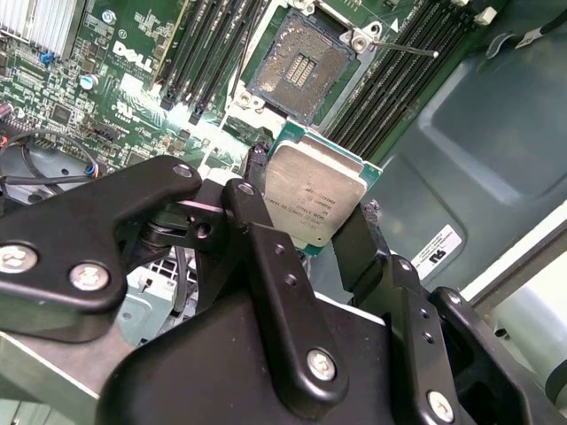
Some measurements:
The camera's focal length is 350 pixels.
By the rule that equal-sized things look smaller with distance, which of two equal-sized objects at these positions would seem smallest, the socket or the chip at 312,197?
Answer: the socket
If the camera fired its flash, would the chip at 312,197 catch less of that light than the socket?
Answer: no
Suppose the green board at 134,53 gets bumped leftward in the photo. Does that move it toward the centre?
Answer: no
